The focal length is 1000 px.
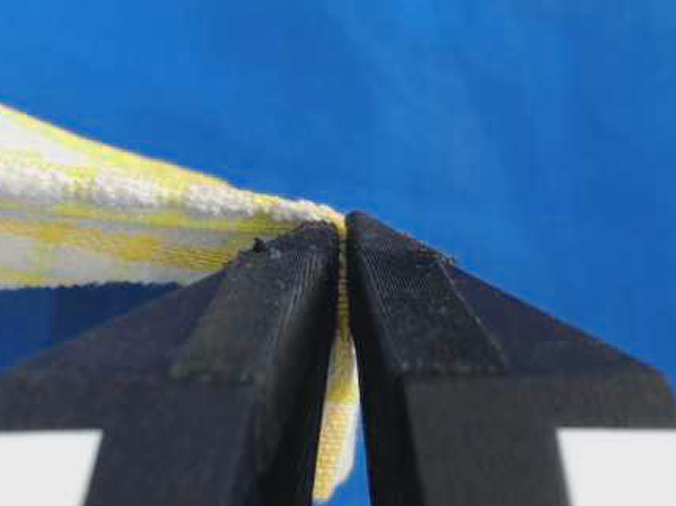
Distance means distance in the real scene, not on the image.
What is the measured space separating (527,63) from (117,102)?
131mm

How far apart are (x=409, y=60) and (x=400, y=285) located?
0.204 metres

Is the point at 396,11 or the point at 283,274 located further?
the point at 396,11

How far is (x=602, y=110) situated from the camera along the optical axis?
317 millimetres

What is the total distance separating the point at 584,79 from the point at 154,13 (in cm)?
13.7

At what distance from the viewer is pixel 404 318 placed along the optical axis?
9.8 centimetres

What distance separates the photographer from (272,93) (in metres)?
0.283

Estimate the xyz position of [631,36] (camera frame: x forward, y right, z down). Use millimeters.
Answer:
(321, 95, -70)

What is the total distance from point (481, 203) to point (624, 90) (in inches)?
2.57

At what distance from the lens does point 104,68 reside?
266mm

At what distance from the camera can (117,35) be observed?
0.270 m

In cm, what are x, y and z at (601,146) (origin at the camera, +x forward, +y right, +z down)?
(31.5, 8.3, -3.3)

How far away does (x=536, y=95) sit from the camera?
314 millimetres

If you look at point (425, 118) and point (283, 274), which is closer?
point (283, 274)

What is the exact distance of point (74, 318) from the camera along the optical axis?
24.5 centimetres

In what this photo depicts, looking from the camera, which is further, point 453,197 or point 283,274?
point 453,197

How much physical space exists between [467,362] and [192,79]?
8.12 inches

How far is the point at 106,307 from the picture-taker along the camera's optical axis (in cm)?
24.8

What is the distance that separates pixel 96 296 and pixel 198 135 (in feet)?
0.174

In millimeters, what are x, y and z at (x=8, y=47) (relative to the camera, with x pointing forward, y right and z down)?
(258, -86, -53)

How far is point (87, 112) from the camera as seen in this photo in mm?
261
